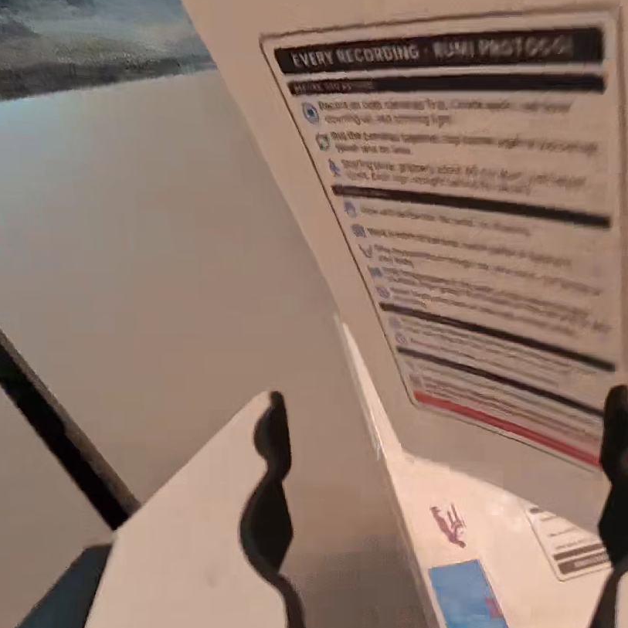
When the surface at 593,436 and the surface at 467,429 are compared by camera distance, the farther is the surface at 467,429.
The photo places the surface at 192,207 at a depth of 24 inches.
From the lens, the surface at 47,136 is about 26 inches away.
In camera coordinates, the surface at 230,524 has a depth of 4 inches.
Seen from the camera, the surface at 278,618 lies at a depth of 3 inches.
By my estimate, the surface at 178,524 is 4 inches from the camera.
